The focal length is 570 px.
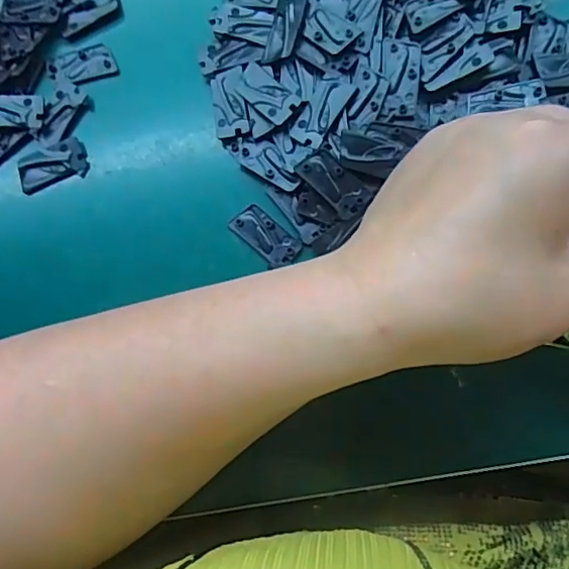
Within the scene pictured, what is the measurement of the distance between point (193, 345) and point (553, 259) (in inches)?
4.76

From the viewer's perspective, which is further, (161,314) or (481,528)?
(481,528)

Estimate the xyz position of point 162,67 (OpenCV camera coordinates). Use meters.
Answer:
(-0.060, -0.107, 0.281)

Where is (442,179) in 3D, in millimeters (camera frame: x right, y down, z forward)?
(54, -36, 196)

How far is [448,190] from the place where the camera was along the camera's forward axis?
0.191 meters

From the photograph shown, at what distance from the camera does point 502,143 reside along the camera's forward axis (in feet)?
0.607

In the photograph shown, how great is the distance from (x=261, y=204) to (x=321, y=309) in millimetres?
94

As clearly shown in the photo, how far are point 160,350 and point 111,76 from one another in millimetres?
162

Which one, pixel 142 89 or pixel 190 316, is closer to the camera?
pixel 190 316

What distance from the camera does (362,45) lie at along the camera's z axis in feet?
0.858

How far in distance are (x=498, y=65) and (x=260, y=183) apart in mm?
121

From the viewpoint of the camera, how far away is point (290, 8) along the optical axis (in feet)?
0.877

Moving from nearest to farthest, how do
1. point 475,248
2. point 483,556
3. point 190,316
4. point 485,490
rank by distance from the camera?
point 475,248 → point 190,316 → point 483,556 → point 485,490

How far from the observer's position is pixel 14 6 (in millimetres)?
288

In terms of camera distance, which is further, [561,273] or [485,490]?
[485,490]

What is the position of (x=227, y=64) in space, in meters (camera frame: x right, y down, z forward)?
(-0.028, -0.106, 0.275)

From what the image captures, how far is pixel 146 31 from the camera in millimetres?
285

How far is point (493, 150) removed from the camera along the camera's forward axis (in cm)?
18.6

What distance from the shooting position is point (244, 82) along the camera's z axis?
0.885ft

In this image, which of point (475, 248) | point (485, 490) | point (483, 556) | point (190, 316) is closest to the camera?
point (475, 248)

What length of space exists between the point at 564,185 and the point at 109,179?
203mm

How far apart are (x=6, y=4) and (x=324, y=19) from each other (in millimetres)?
162

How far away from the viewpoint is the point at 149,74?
0.282 m
